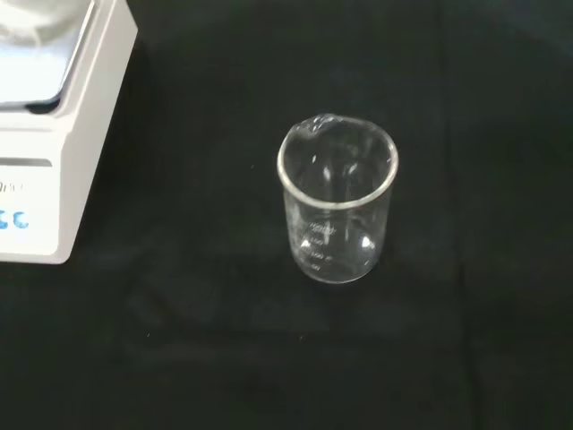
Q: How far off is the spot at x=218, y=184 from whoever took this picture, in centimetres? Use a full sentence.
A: The spot at x=218, y=184 lies at roughly 42.4 cm from the camera.
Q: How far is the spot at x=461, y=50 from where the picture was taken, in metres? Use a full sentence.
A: The estimated depth of the spot at x=461, y=50 from the camera is 0.475 m.
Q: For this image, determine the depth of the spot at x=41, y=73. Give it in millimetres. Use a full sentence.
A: Looking through the camera, the spot at x=41, y=73 is about 393 mm away.
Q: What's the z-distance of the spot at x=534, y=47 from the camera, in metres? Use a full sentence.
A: From where the picture was taken, the spot at x=534, y=47 is about 0.473 m away.
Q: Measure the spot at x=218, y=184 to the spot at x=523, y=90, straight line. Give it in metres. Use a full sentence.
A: As the crow flies, the spot at x=218, y=184 to the spot at x=523, y=90 is 0.259 m.
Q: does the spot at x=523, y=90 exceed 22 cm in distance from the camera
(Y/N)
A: Y
